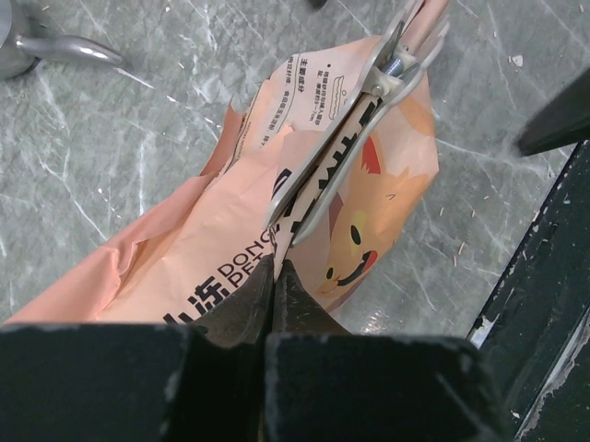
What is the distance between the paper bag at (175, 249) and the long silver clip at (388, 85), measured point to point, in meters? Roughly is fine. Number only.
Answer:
0.11
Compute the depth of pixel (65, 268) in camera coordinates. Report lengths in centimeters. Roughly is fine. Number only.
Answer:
31
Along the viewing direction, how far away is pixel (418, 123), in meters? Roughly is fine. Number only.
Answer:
0.19
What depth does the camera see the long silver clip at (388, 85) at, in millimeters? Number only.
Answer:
134
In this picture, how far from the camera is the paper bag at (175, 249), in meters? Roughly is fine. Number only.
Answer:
0.17
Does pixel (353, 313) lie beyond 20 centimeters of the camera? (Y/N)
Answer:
Y
